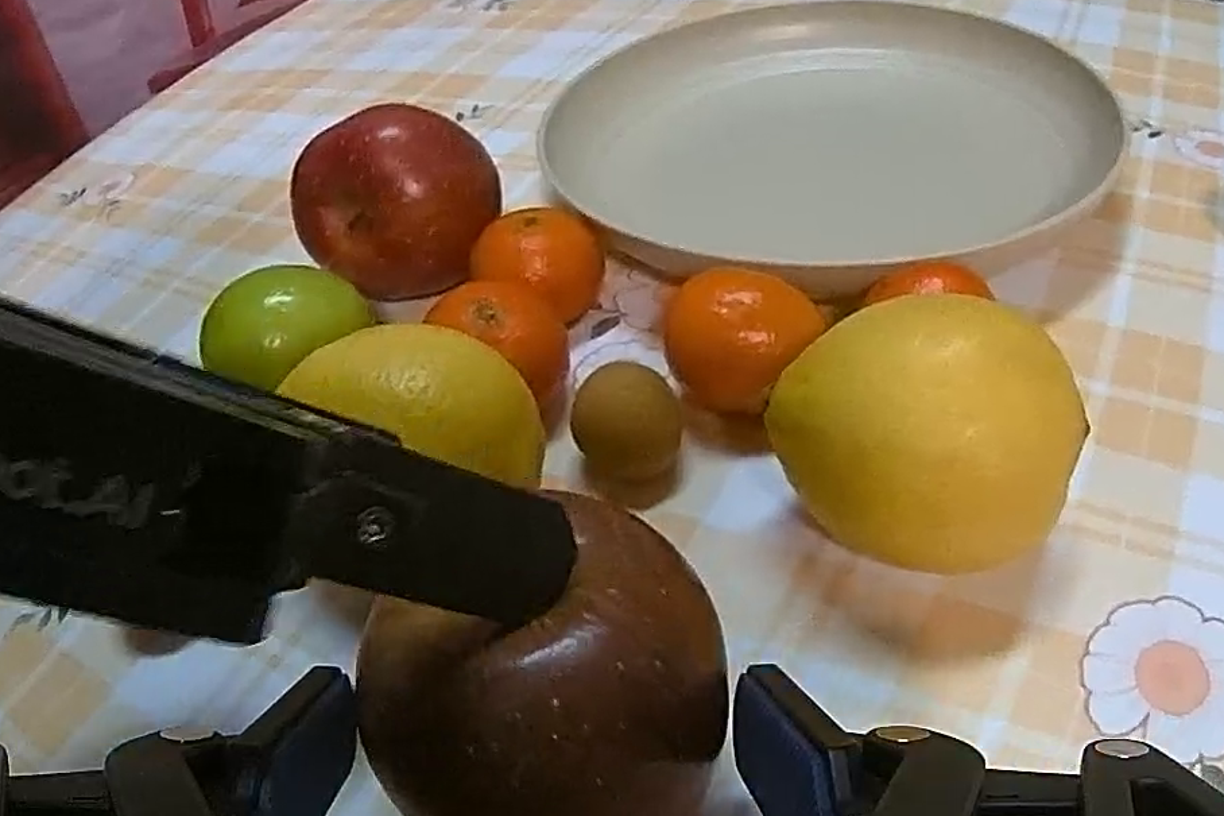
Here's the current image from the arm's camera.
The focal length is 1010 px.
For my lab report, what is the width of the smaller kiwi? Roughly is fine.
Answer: 1 inch
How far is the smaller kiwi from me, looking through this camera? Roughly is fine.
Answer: 9 inches
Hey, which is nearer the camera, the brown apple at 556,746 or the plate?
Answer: the brown apple
